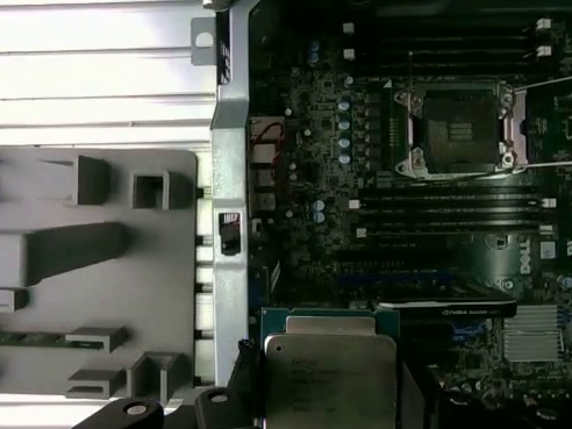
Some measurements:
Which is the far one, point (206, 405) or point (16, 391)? Point (16, 391).
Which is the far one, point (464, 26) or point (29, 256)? Point (464, 26).
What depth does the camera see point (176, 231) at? Approximately 38.7 cm.
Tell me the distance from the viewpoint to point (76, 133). Approximately 39.4 cm.
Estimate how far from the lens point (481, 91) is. Approximately 35.3 cm.
